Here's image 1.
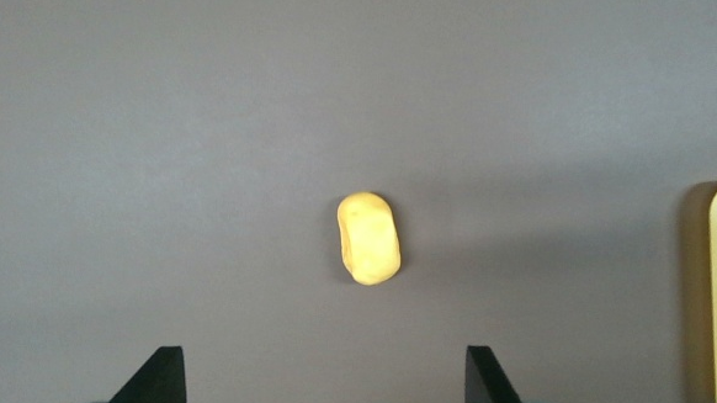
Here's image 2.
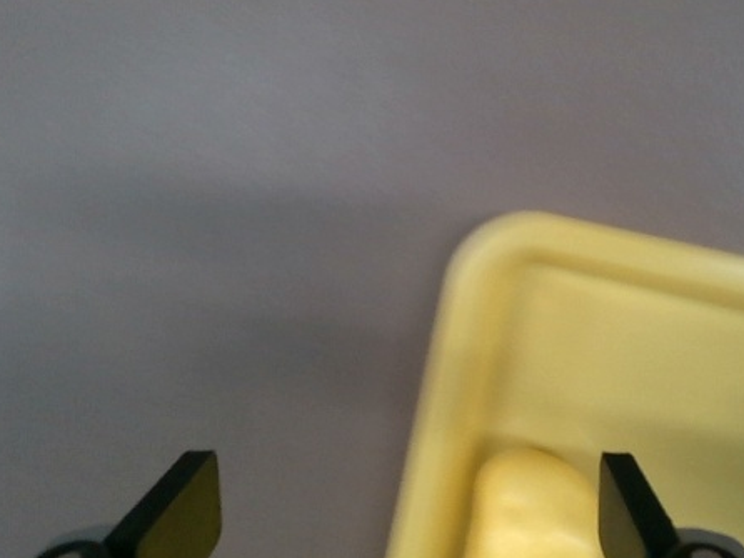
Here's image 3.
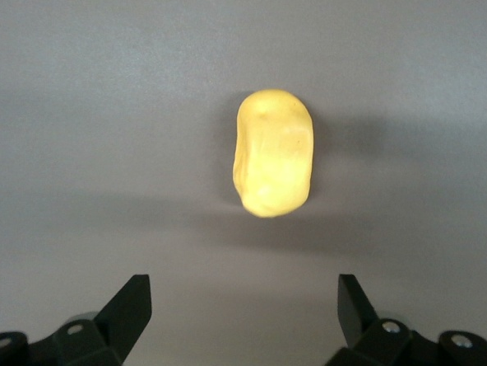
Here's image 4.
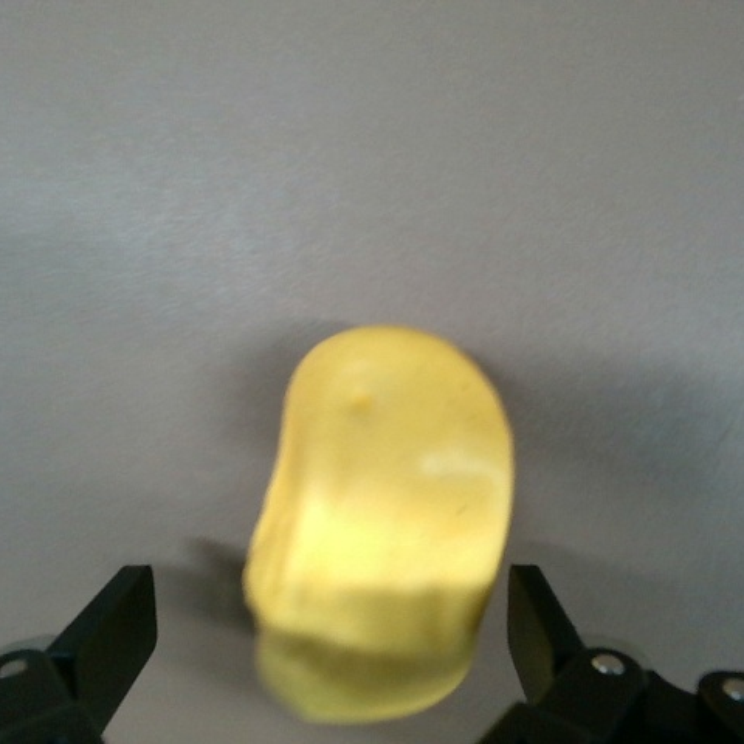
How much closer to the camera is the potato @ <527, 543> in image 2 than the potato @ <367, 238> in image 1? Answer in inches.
6.7 inches.
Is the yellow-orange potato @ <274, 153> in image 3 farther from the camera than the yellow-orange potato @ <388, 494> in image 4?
Yes.
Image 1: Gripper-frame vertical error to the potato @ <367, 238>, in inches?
Up: 0.1 inches.
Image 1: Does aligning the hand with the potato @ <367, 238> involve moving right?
Yes.
